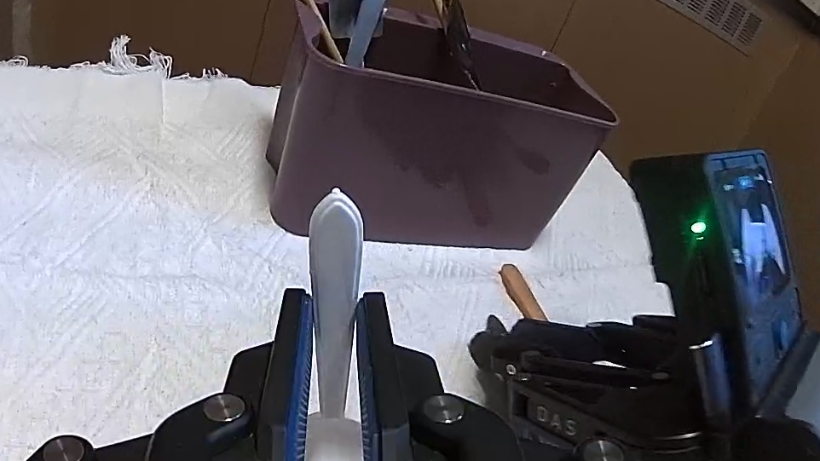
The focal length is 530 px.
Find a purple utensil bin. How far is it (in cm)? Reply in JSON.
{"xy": [441, 163], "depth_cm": 26.8}
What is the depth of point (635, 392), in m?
0.14
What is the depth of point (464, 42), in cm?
29.2
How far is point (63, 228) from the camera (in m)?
0.24
